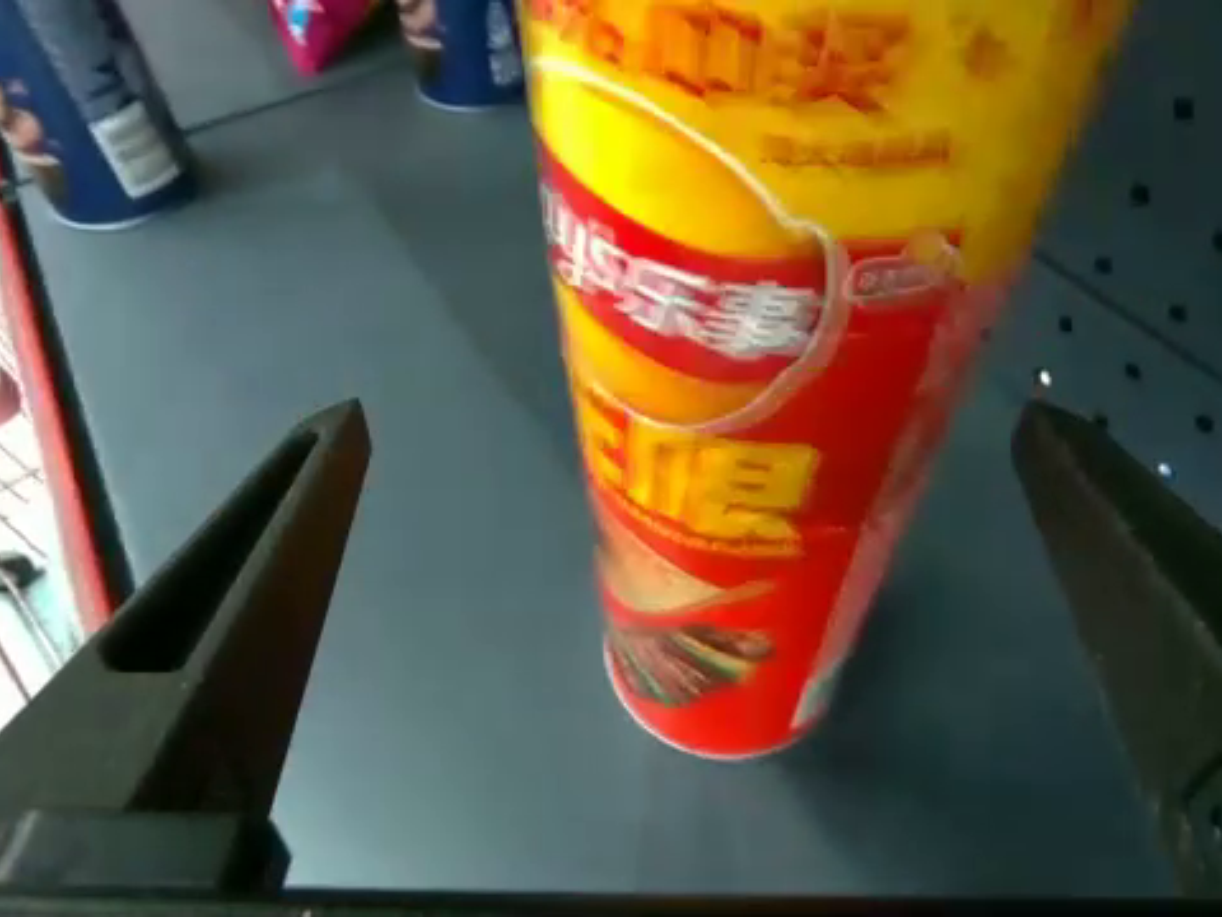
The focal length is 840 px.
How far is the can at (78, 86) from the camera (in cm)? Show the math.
Actual size ≈ 6.3 cm
Edges: (1, 131), (139, 51)
Size in pixels = √((139 − 1)² + (131 − 51)²) = 160 px
Depth = focal length × actual size ÷ size in pixels = 840 × 6.3 ÷ 160 = 33.1 cm
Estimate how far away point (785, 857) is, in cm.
21.1
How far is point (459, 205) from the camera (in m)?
0.38
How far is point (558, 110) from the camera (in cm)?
9.2
